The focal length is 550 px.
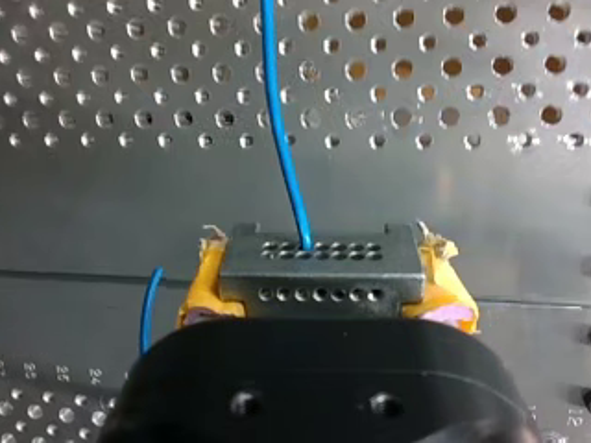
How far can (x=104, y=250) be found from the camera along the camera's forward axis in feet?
1.02

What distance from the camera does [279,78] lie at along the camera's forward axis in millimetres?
271

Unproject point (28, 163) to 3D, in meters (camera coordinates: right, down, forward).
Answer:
(-0.145, -0.031, 0.313)

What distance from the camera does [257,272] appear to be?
11.7 cm

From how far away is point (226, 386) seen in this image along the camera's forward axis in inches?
3.01

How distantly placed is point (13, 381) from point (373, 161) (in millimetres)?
256

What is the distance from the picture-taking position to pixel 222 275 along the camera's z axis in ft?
0.39

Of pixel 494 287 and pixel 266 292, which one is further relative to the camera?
pixel 494 287

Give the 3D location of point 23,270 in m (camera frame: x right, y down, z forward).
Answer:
(-0.156, 0.028, 0.328)

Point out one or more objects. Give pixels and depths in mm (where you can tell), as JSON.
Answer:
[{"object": "blue cable", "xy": [279, 130]}, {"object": "connector", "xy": [318, 270], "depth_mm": 117}]

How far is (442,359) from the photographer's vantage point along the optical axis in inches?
3.15

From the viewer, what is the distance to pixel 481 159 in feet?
0.83

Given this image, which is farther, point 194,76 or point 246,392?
point 194,76

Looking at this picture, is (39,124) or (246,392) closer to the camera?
(246,392)

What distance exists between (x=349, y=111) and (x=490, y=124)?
6.5 centimetres

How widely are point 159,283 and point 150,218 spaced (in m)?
0.04

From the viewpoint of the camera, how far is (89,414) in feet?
1.10

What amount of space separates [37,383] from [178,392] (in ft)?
1.01
